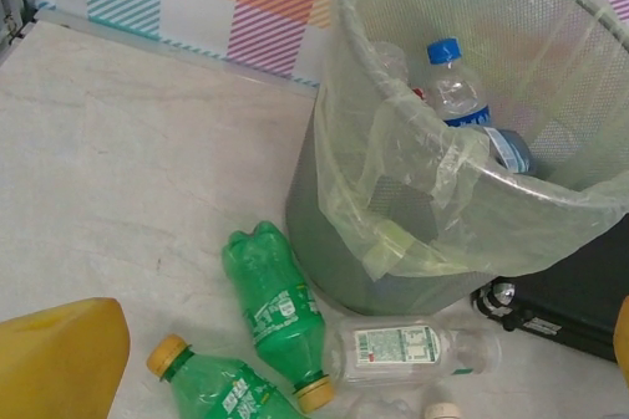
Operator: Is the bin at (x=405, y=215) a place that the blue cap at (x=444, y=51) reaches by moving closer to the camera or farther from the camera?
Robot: closer
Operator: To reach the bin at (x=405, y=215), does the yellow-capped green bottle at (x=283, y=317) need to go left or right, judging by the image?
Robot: right
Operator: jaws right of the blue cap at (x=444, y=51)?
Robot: Nope
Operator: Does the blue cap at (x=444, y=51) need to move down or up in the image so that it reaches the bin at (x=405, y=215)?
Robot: down
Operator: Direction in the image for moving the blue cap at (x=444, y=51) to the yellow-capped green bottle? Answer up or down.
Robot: down
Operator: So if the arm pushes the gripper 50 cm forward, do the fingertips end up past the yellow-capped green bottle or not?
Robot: Yep
